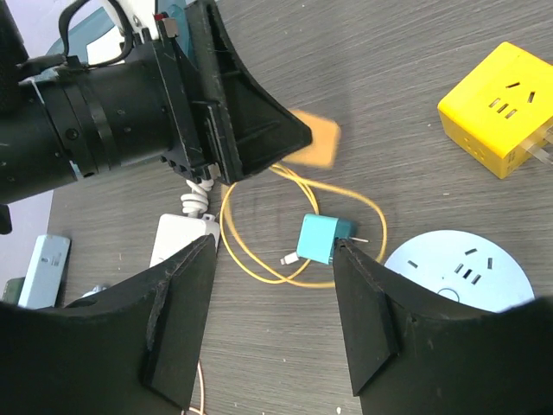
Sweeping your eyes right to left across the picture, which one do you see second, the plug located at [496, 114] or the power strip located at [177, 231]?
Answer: the power strip
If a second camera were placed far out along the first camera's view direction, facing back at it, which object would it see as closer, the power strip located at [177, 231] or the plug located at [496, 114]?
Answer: the power strip
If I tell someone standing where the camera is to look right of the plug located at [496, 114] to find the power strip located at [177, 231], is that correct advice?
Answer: no
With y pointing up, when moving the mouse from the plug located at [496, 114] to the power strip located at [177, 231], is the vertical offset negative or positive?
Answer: negative
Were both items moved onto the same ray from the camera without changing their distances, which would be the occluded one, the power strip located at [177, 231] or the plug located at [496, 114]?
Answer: the power strip
